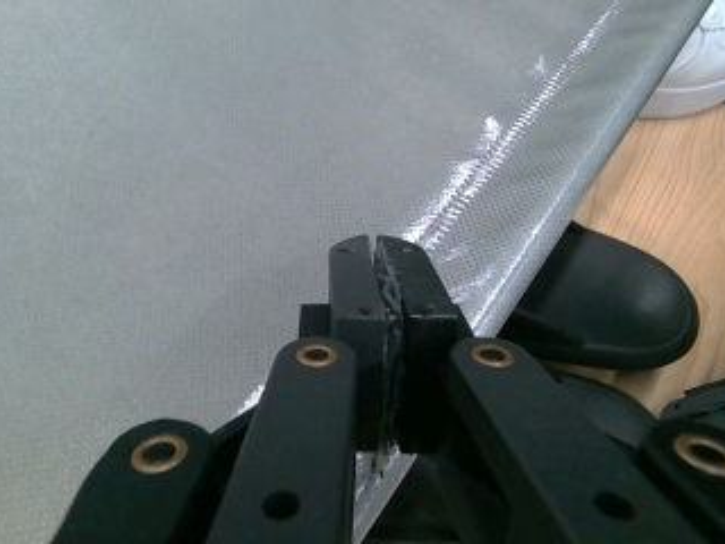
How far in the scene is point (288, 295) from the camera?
13.2 cm

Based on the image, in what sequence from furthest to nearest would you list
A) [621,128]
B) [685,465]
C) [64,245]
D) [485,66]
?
[485,66], [621,128], [64,245], [685,465]

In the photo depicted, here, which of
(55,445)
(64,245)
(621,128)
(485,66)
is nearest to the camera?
(55,445)

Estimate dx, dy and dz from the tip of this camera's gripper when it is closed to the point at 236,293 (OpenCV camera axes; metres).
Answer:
(-0.035, 0.004, 0.017)

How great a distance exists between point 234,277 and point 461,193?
0.238ft

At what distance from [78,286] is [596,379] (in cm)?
29.5

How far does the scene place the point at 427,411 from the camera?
8.6 centimetres

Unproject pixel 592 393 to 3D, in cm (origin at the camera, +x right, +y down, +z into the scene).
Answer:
(12.7, 6.8, 28.3)

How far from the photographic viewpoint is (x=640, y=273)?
30.3 centimetres

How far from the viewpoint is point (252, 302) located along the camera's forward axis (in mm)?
129

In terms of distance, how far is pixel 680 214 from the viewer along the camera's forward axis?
0.392m

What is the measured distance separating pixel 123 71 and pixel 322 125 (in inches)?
2.64

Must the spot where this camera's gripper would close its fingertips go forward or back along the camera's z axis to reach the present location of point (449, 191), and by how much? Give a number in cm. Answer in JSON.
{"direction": "forward", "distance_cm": 4.2}

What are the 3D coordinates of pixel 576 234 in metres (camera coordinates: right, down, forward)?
(0.132, -0.023, 0.317)

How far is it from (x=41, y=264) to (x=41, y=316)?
23 millimetres

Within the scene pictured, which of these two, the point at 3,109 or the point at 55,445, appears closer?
the point at 55,445

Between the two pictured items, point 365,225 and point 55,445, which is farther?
point 365,225

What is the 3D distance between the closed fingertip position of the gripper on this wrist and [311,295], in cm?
2.6

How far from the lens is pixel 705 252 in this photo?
377 millimetres

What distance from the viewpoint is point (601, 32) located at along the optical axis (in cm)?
18.0

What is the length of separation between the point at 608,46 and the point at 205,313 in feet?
0.528

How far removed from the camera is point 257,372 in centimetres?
12.0

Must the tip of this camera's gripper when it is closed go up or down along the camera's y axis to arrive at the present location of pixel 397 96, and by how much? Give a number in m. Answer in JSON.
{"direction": "up", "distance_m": 0.061}

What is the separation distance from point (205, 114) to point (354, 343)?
0.107 metres

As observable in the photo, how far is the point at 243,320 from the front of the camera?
126 millimetres

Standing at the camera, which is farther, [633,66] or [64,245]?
[633,66]

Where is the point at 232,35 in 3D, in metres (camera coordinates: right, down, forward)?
(-0.045, -0.081, 0.165)
